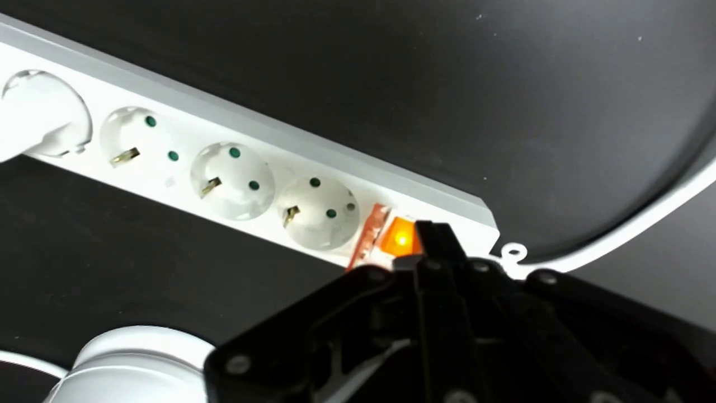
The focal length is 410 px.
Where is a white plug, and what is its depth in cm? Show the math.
Location: (38, 117)
Edges: (45, 71), (45, 154)
Apparent size = 154 - 71 = 83 px
Physical size ≈ 3.7 cm
Distance from the camera = focal length * physical size / apparent size = 410 * 3.7 / 83 = 18.3 cm
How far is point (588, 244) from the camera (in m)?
0.24
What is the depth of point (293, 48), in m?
0.20
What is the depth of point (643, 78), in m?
0.20
